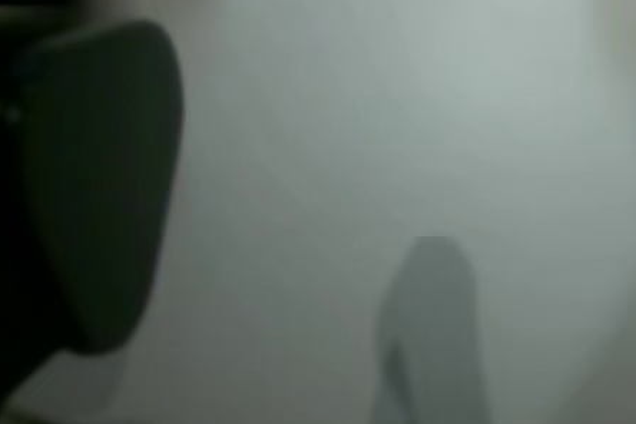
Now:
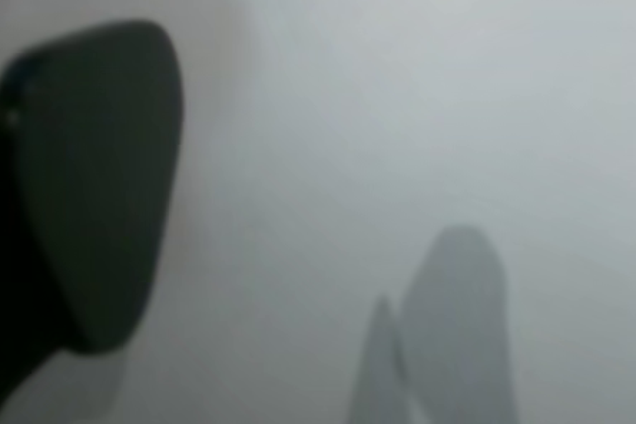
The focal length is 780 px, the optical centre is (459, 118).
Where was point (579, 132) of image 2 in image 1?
out of view
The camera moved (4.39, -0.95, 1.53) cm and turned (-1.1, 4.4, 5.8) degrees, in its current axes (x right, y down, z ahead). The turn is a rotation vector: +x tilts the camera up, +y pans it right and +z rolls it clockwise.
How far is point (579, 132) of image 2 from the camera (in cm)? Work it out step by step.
Same point in image 1: out of view, so can't triangulate
Depth ≈ 20.3 cm
